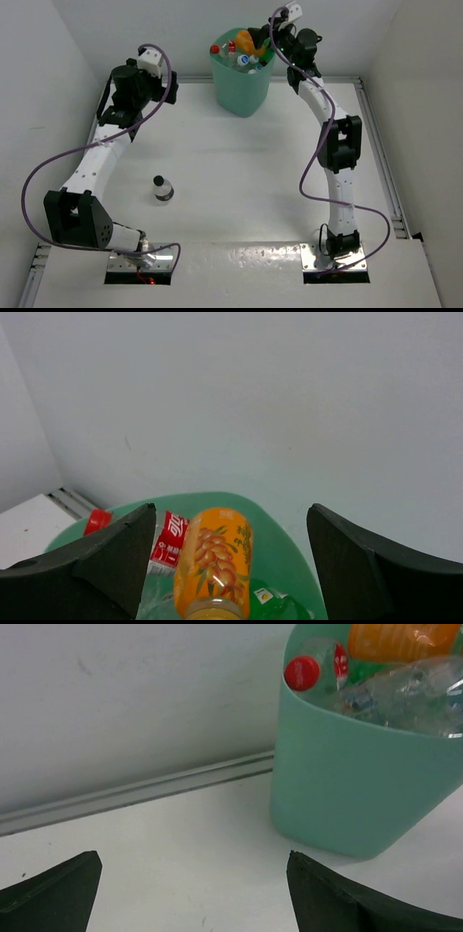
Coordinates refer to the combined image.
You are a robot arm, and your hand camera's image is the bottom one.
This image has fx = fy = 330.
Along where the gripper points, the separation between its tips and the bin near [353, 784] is 155 millimeters.
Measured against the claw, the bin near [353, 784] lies right.
